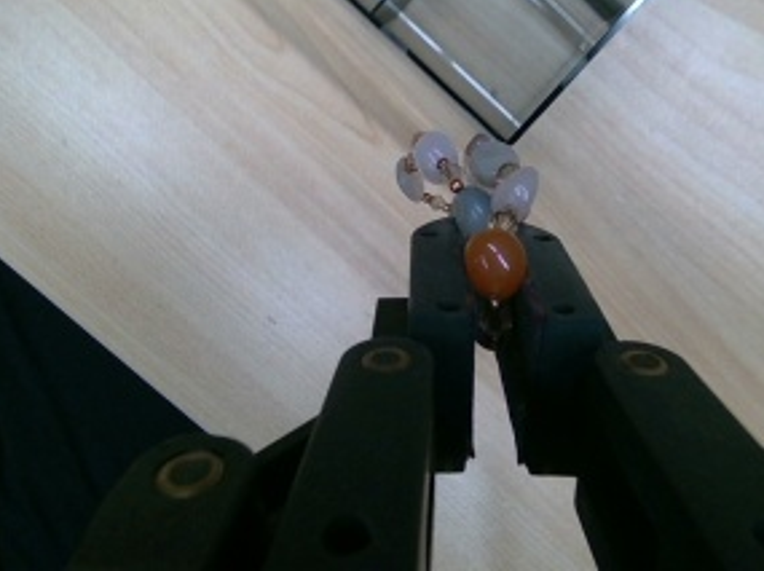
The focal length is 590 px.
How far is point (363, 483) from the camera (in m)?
0.053
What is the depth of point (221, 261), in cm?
22.6
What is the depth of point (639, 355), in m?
0.075
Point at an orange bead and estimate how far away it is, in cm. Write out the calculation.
Pixel: (494, 250)
Edges: (495, 229), (495, 298)
Apparent size = 298 − 229 = 69 px
Real size ≈ 1.1 cm
Depth = focal length × real size ÷ apparent size = 590 × 1.1 ÷ 69 = 9.4 cm
